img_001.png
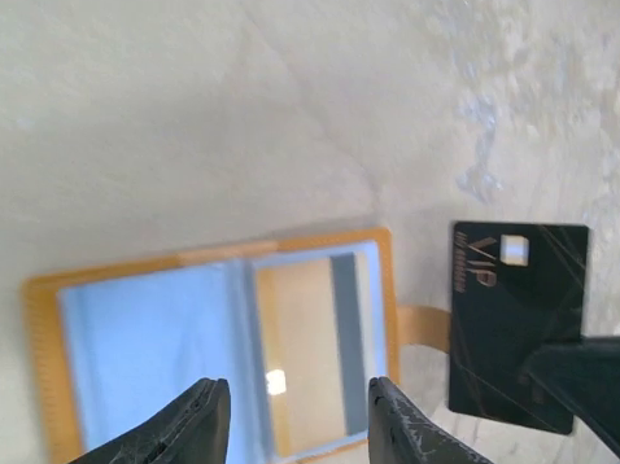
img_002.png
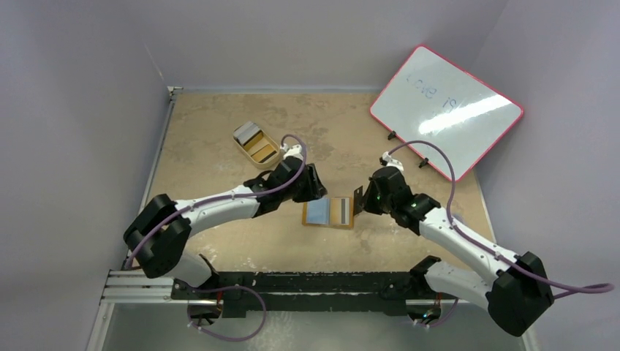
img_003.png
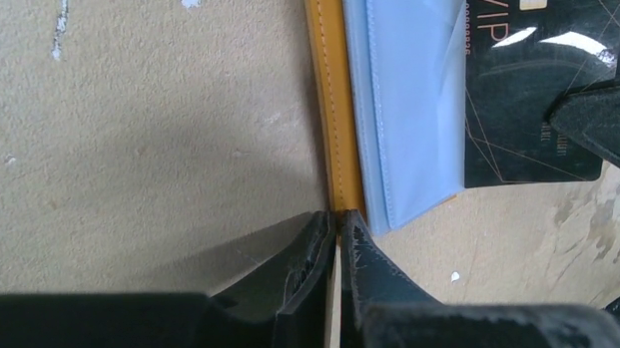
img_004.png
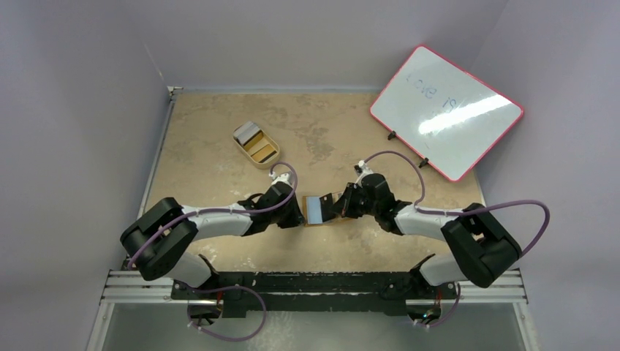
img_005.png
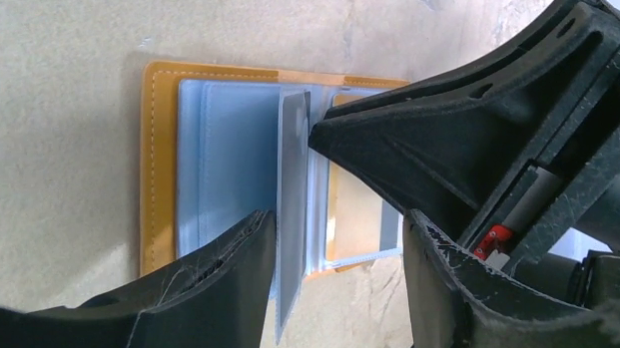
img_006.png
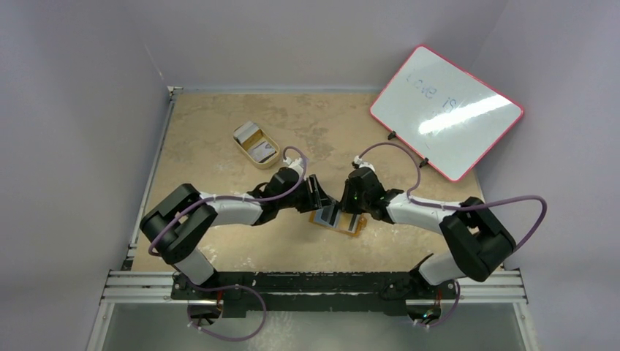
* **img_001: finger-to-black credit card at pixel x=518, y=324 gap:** 11.3 cm
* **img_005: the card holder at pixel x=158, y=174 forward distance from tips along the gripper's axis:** 1.3 cm
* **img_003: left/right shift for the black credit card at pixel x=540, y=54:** 7.2 cm right
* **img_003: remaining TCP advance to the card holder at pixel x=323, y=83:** 2.2 cm
